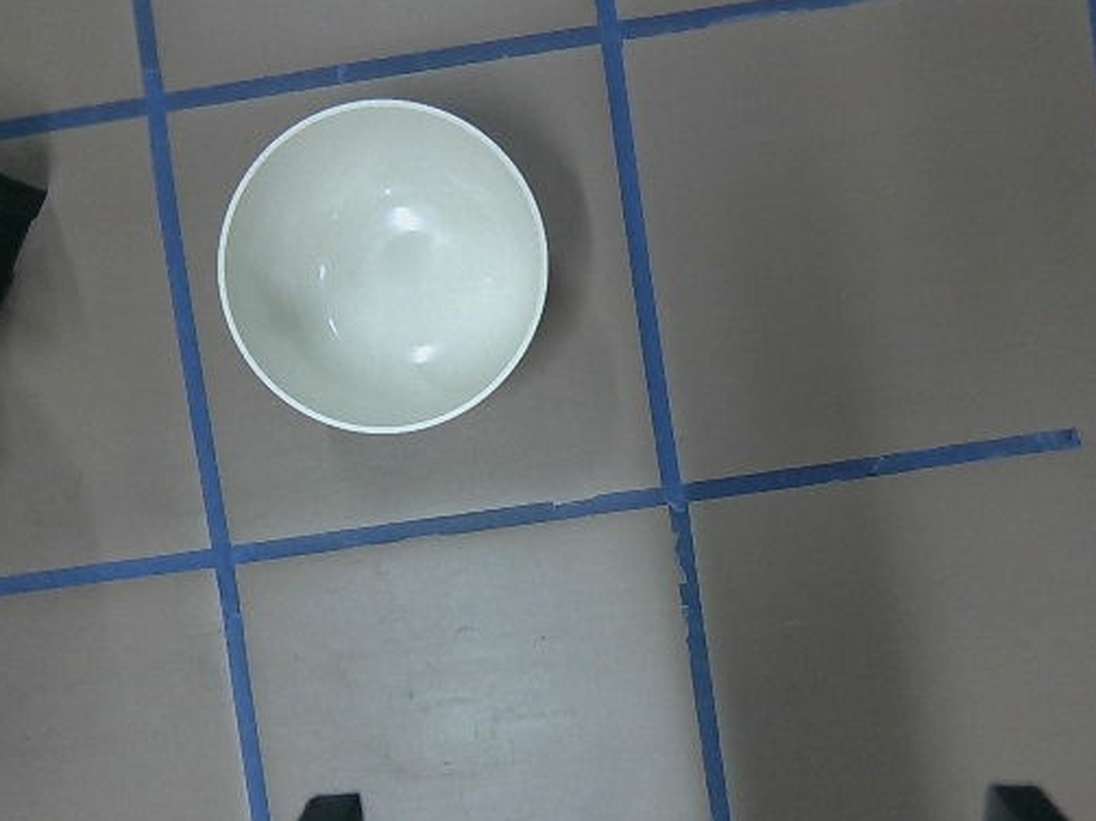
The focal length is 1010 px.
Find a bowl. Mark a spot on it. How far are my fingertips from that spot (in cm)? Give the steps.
Where the fingertips would meet: pixel (668, 810), depth ~ 16.0 cm
Bowl: pixel (382, 236), depth ~ 51.5 cm
Ahead = object depth - fingertip depth = 51.5 - 16.0 = 35.5 cm
Right of the fingertips ~ -11.8 cm
Down from the fingertips ~ -16.6 cm
Total distance = sqrt(ahead**2 + right**2 + down**2) = sqrt(35.5**2 + (-11.8)**2 + (-16.6)**2) = 40.9 cm
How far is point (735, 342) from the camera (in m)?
0.519
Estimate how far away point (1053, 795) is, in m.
0.518
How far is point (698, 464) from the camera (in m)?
0.522
